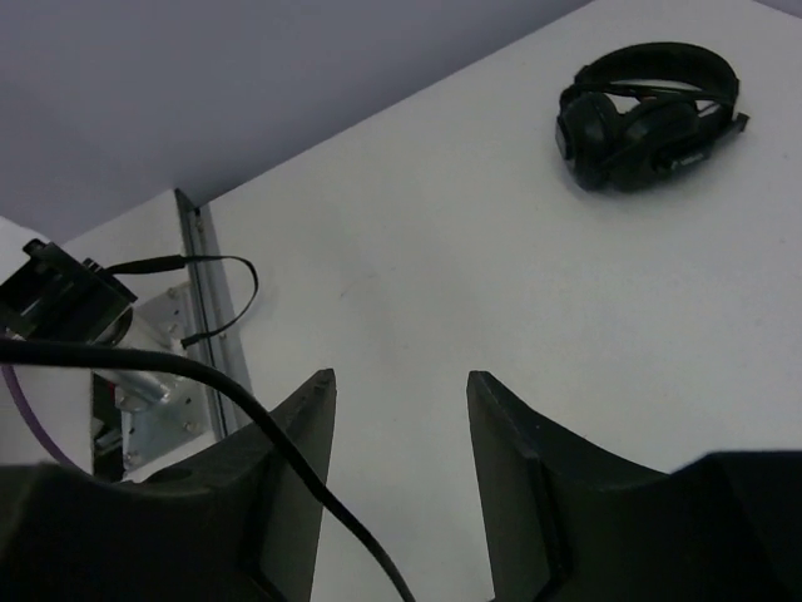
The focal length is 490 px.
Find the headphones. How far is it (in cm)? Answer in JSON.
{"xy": [630, 149], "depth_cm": 41.4}
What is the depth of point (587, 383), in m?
0.37
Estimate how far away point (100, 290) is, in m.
0.39
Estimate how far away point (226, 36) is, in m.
0.57
